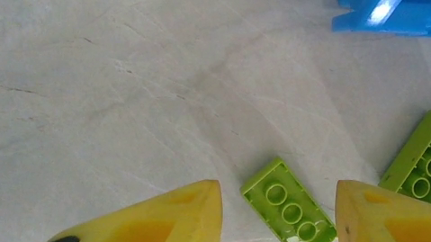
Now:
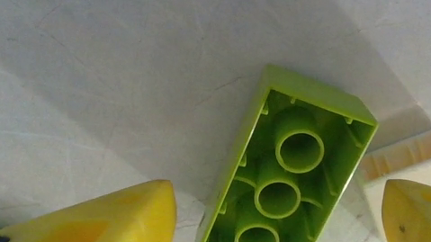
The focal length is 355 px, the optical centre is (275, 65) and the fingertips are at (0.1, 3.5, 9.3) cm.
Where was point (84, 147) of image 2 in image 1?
[338, 129]
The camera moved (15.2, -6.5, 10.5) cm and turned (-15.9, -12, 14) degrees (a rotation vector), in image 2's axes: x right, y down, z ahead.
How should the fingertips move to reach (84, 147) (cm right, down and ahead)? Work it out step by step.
In image 1: (338, 129)
Lens distortion: small
With the camera's turn undone = (338, 129) rotated by (15.9, 12, -14) degrees = (420, 3)
Disparity in x = 420 - 84 = 336 px
Pixels from centre = 420 - 275 = 145 px
Depth = (focal length · move right - pixels from centre · move ahead) / disparity = (355 · 15.2 - 145 · 10.5) / 336 = (5396 - 1522.5) / 336 = 3873.5 / 336 = 11.5 cm
Right of the camera = (x - centre x) · depth / focal length = (84 - 275) · 11.5 / 355 = -6.2 cm
Down from the camera = (y - centre y) · depth / focal length = (147 - 65) · 11.5 / 355 = 2.7 cm
Offset = (right, down, depth) - fingertips = (-6.2, 2.7, 11.5) - (0.1, 3.5, 9.3) = (-6.3, -0.8, 2.2) cm
Between the fingers? no
